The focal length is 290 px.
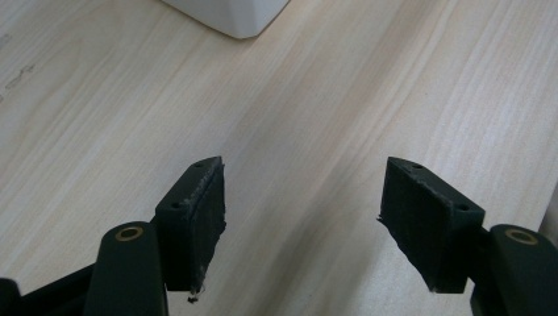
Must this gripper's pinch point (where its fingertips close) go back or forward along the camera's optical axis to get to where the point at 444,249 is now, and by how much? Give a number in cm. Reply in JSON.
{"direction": "back", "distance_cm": 4.3}

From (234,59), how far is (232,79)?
0.012 m

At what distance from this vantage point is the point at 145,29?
16.1cm

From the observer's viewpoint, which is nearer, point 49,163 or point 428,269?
point 428,269

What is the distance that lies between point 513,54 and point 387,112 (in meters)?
0.078

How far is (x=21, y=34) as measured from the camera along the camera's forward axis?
163 mm

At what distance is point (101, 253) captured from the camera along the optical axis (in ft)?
0.198

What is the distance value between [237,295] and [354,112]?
0.103m

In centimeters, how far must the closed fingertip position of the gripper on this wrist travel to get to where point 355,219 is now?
3.9

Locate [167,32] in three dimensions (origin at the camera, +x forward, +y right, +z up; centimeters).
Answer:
(16.0, -6.2, 7.1)

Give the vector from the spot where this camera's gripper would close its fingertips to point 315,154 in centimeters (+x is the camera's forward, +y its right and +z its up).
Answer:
(2.7, 0.8, 0.8)

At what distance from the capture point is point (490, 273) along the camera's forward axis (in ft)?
0.200

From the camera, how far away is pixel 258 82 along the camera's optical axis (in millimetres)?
150

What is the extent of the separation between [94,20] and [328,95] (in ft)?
0.466

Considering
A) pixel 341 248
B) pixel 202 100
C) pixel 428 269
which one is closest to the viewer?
pixel 428 269

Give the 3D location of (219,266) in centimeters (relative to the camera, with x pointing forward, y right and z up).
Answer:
(12.8, -2.6, -4.9)

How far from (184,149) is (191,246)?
8.1 centimetres

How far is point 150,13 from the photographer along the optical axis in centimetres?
16.4

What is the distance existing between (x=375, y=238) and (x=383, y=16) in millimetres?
120

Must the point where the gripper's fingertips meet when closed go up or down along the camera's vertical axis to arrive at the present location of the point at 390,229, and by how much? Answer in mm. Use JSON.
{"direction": "down", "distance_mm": 17}

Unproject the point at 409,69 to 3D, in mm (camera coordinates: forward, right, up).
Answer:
(150, 70, 47)

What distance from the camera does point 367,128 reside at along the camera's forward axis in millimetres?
142

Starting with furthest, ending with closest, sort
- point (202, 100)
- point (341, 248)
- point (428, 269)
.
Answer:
1. point (202, 100)
2. point (341, 248)
3. point (428, 269)

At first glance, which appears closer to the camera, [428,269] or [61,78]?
[428,269]

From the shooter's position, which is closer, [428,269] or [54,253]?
[428,269]

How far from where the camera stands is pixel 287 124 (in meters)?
0.144

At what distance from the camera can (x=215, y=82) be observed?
0.151 m
